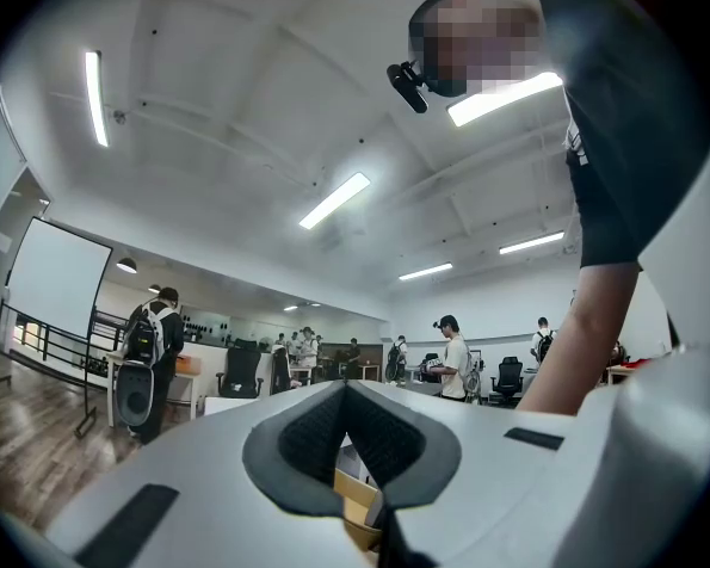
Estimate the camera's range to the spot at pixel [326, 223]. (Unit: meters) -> Estimated at 3.68 meters.
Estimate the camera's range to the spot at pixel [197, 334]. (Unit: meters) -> Estimated at 5.14 meters.
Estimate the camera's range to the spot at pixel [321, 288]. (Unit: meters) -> Estimated at 4.18 meters.
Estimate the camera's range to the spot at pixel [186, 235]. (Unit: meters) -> Estimated at 2.27 meters.
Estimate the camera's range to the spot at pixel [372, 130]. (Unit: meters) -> Estimated at 1.98 meters.
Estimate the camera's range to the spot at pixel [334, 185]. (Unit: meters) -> Estimated at 2.85 meters.
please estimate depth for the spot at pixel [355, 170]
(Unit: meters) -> Approximately 2.55 meters.
